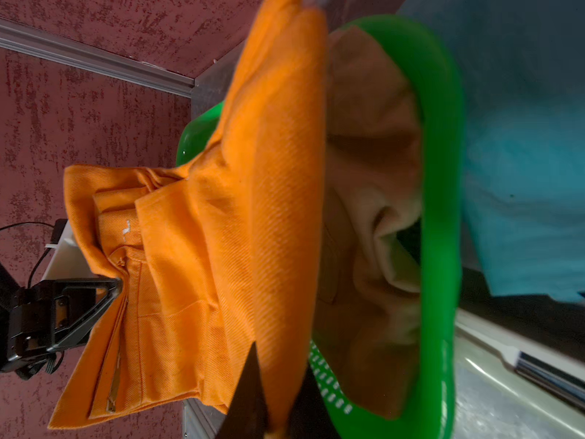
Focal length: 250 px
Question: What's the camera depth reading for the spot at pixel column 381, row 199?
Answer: 14.9 cm.

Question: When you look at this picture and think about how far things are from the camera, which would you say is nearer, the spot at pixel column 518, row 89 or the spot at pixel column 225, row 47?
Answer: The spot at pixel column 518, row 89.

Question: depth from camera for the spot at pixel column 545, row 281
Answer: 14.3 cm.

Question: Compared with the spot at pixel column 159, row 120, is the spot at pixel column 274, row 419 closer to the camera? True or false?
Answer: True.

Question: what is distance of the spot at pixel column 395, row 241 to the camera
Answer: 16.3 cm.

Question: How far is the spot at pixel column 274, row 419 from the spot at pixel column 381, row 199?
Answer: 11.9 cm.

